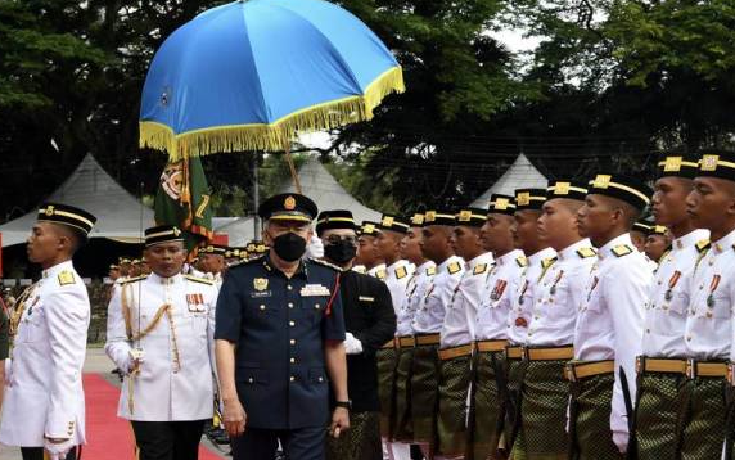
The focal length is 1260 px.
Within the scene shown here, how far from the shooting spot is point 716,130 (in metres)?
31.9

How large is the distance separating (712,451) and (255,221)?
22559 mm

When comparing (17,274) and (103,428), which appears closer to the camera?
(103,428)

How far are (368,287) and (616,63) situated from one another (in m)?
26.0

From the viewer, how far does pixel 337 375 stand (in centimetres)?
646

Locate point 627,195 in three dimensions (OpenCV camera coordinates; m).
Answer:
(1.43, -0.19, 6.93)

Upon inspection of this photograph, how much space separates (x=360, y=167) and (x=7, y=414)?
1098 inches

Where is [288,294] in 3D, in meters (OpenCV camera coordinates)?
(-0.39, 0.32, 6.29)

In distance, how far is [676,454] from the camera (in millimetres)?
5703

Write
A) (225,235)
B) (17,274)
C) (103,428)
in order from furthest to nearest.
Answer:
(17,274) → (225,235) → (103,428)

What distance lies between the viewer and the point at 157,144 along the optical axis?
311 inches

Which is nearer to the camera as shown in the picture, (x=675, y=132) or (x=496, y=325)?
(x=496, y=325)

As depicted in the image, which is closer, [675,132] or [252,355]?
[252,355]

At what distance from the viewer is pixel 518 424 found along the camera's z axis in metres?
7.60

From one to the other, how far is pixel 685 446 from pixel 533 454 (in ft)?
6.37

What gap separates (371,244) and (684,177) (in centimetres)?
641

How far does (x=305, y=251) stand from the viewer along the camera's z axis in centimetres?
640

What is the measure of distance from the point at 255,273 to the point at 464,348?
135 inches

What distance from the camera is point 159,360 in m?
7.49

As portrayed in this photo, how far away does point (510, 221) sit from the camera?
9.13 metres

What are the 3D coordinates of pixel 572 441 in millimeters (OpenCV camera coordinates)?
(1122, 1158, 6921)

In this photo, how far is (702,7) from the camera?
29.0 m

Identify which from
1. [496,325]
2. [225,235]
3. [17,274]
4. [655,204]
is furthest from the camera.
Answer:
[17,274]
